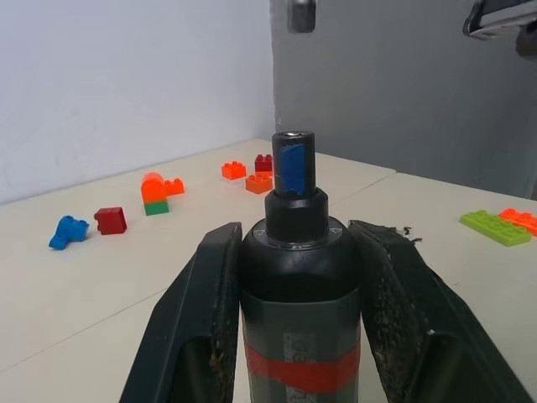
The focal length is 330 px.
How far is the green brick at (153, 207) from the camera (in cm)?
44.5
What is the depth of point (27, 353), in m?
0.25
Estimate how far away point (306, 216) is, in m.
0.08
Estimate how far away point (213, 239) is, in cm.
8.2
